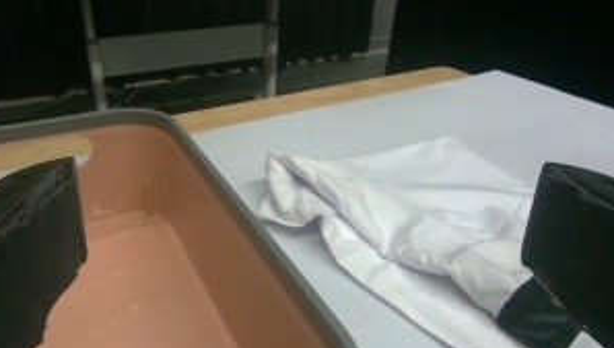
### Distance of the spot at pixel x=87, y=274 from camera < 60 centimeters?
Yes.

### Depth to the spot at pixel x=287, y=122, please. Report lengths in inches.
Approximately 20.5 inches.

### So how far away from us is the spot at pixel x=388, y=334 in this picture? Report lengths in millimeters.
Approximately 276 millimeters.

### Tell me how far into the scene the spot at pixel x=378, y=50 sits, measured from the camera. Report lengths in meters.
Approximately 2.967 meters.

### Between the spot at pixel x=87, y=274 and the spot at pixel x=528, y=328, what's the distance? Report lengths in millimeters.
Approximately 274 millimeters.

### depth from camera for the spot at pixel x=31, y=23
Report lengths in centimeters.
Approximately 179.6 centimeters.

